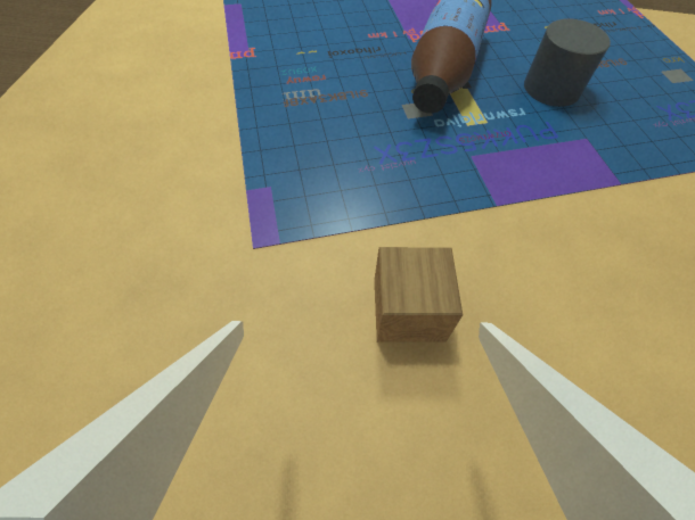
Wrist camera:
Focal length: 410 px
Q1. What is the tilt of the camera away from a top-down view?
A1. ~31 degrees

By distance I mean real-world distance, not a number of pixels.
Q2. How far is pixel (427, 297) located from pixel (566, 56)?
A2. ~0.282m

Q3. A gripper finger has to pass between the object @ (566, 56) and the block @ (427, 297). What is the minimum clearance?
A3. ~0.241m

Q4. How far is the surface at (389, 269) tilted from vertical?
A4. ~90 degrees

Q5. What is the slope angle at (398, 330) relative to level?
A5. ~90 degrees

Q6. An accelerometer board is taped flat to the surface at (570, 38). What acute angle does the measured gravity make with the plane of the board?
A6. ~90 degrees

